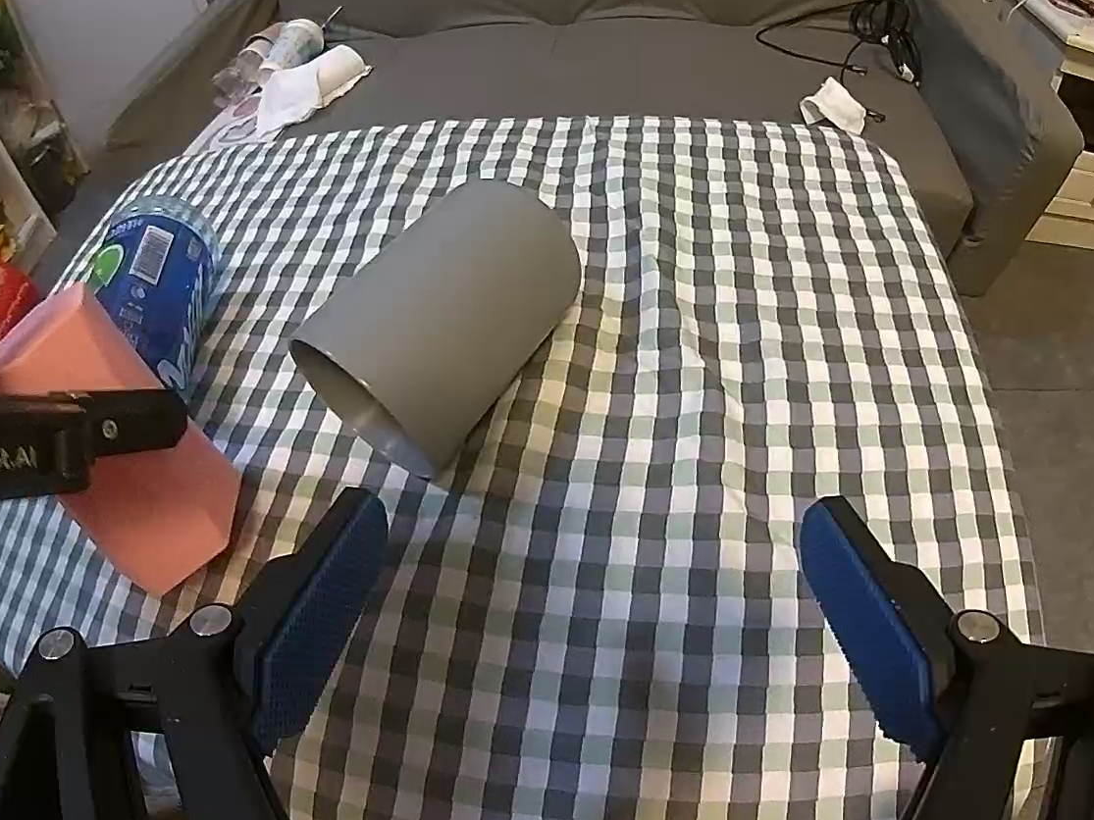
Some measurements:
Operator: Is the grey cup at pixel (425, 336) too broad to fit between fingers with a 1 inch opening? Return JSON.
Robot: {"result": true}
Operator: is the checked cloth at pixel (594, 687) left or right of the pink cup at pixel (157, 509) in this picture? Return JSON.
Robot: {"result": "right"}
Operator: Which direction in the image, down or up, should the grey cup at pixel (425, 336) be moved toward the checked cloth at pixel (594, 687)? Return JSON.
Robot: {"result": "down"}
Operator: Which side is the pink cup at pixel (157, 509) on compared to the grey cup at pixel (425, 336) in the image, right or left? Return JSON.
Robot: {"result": "left"}
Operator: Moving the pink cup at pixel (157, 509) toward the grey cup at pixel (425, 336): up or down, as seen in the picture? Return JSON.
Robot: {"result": "up"}
